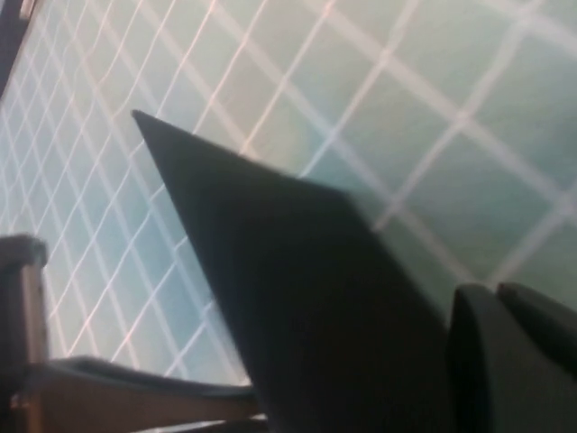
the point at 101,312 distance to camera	39.2cm
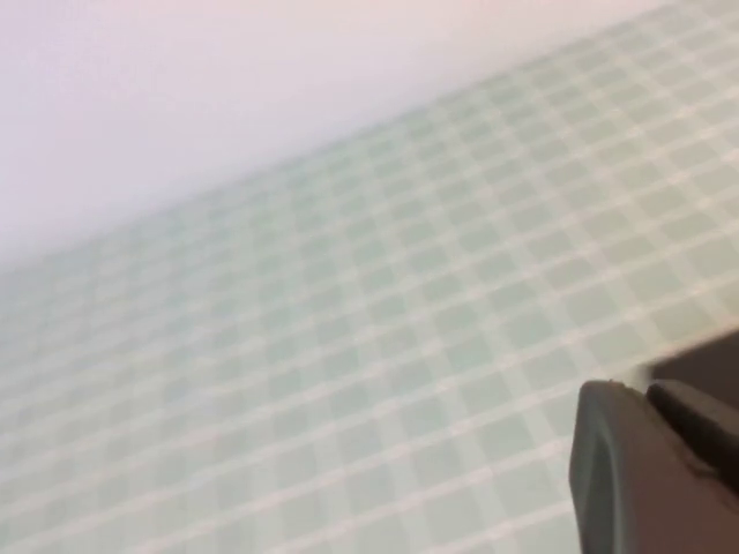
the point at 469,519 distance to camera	41.5cm
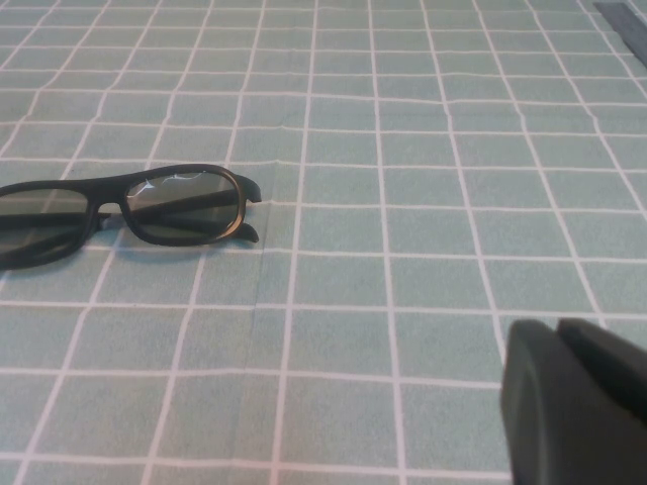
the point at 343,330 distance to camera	30.7cm
